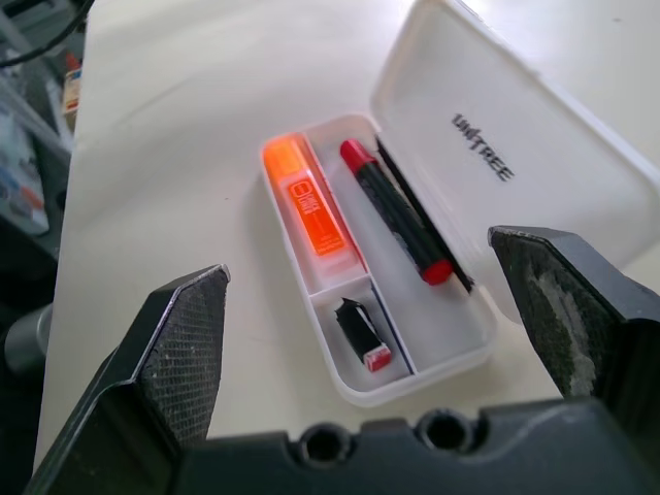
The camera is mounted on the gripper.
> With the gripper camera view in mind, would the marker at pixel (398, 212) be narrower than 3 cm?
yes
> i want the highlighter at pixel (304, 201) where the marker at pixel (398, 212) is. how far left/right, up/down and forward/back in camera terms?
5.5 cm to the right, 0.8 cm down and 1.7 cm back
